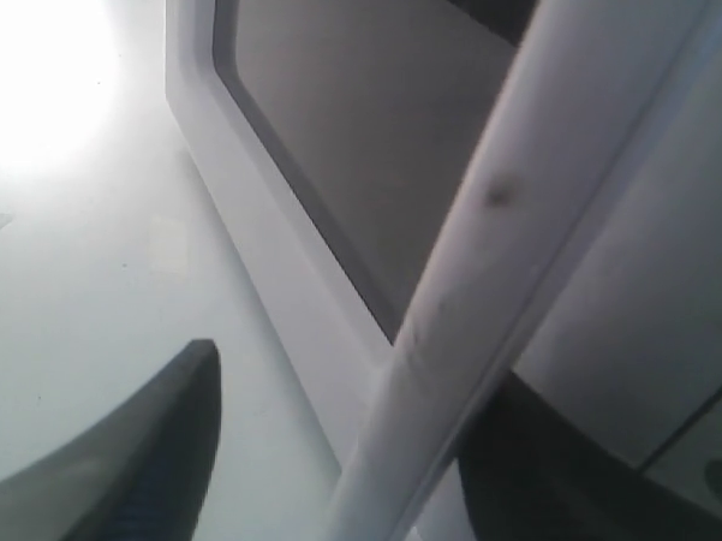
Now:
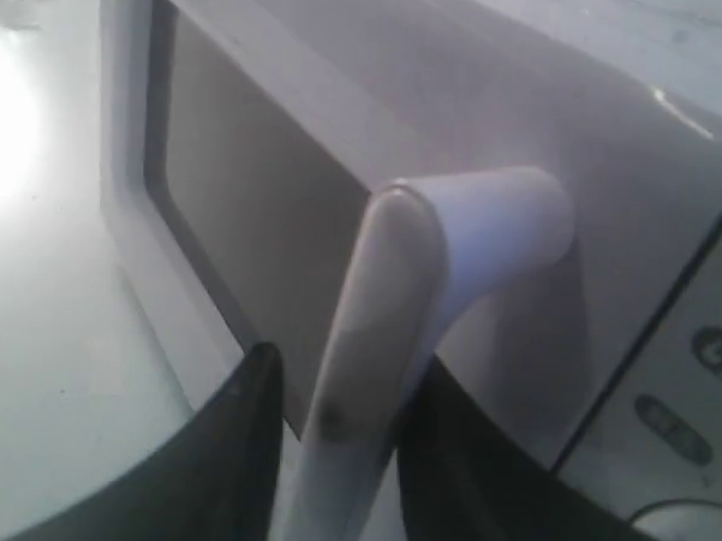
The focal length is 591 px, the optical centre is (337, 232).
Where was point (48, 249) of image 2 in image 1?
[112, 136]
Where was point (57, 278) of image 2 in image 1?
[119, 164]
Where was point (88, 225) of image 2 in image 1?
[153, 117]
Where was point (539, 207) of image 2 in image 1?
out of view
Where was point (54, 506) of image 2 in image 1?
[108, 382]
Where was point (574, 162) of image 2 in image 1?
out of view
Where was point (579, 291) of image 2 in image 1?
out of view
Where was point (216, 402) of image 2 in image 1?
on the gripper
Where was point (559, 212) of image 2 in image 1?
out of view
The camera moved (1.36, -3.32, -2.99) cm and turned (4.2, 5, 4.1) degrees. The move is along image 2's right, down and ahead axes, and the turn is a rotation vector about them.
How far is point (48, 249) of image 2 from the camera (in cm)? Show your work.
Match in image 1: (112, 136)
Lens distortion: small
Corrected for the turn = (112, 136) rotated by (-4.2, -5, -4.1) degrees = (48, 196)
Shift in y = 196 − 249 = -53 px
Pixels from centre = 196 − 232 = -36 px
Depth = (focal length × move down − pixels from centre × move ahead) / shift = (591 × (-3.32) − (-36) × (-2.99)) / (-53) = (-1962.12 − 107.64) / (-53) = -2069.76 / (-53) = 39.1 cm
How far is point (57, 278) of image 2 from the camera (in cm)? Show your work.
Match in image 1: (119, 164)
Lens distortion: small
Corrected for the turn = (119, 164) rotated by (-4.2, -5, -4.1) degrees = (57, 224)
Shift in y = 224 − 278 = -54 px
Pixels from centre = 224 − 232 = -8 px
Depth = (focal length × move down − pixels from centre × move ahead) / shift = (591 × (-3.32) − (-8) × (-2.99)) / (-54) = (-1962.12 − 23.92) / (-54) = -1986.04 / (-54) = 36.8 cm
